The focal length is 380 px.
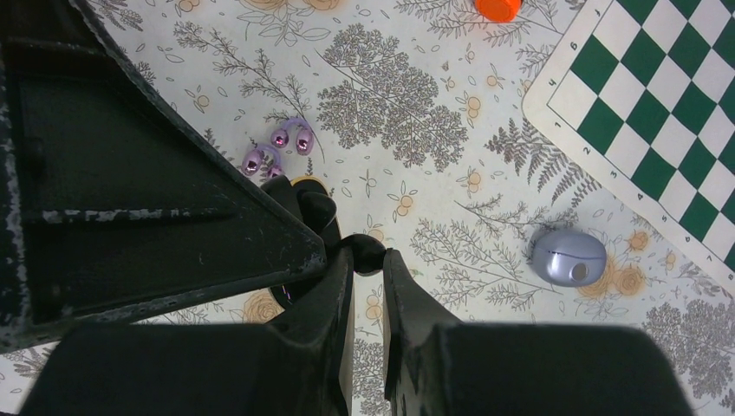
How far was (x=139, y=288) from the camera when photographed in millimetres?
89

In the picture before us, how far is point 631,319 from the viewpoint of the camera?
0.359 meters

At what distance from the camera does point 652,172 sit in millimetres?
345

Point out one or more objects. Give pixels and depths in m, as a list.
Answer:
- tiny black earbud (366,250): 0.148 m
- closed grey-blue oval case (568,256): 0.303 m

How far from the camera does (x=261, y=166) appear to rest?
0.267 m

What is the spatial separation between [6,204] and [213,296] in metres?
0.046

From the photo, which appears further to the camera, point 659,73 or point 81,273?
point 659,73

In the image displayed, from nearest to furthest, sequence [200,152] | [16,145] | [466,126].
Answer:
[16,145] < [200,152] < [466,126]

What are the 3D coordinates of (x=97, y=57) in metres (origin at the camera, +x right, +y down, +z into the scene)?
(-0.064, -0.036, 0.087)

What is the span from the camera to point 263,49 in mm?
261

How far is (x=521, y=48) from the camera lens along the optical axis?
305 millimetres

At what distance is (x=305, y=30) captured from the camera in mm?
266

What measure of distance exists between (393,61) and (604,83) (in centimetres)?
19.2

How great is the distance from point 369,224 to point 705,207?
33.9 cm

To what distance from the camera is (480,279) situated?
0.317 metres

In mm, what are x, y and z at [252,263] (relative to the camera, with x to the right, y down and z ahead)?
(-35, 15, 111)

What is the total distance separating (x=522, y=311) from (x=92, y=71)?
0.337 metres

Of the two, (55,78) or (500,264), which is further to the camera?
(500,264)
